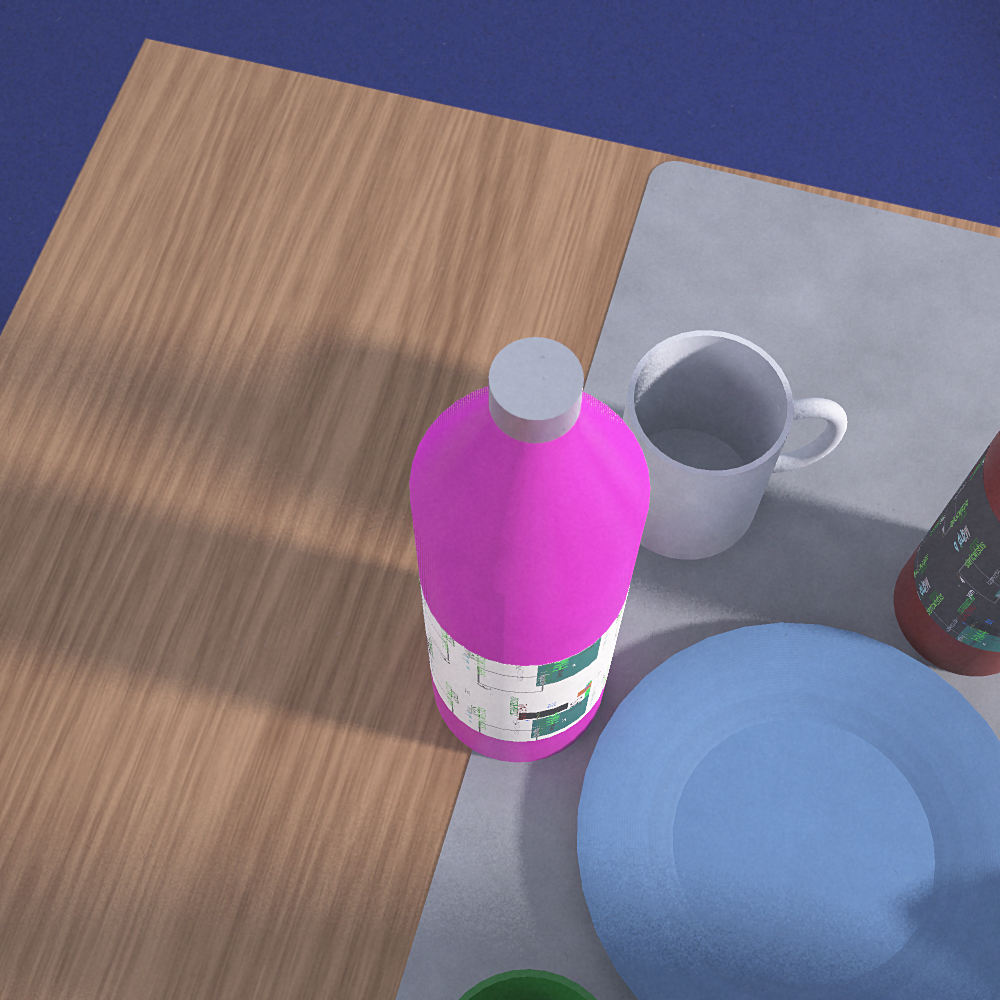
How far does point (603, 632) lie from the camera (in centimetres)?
57.5

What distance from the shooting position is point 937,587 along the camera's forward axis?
68.4 centimetres

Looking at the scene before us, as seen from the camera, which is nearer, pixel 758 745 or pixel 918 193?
pixel 758 745

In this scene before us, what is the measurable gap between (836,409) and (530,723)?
0.715 feet

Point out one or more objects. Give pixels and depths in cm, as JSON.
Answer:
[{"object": "plate", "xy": [795, 825], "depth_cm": 69.6}, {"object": "bottle", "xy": [525, 551], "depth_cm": 48.9}]

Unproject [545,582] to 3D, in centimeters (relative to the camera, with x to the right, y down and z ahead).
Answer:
(1.6, 2.9, 49.7)

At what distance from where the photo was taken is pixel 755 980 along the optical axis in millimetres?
664

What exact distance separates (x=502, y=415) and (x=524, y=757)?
29.9cm

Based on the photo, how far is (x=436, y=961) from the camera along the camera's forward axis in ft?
2.206

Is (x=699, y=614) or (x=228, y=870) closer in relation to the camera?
(x=228, y=870)

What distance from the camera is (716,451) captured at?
2.564ft

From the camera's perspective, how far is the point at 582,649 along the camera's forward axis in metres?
0.573

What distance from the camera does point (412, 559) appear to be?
2.490ft

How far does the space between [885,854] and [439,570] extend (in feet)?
1.011

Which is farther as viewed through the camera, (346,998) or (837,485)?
(837,485)

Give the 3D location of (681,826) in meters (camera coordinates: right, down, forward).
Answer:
(0.089, 0.160, 0.696)

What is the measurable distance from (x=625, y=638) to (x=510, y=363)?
1.043 feet

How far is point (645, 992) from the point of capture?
2.141 ft
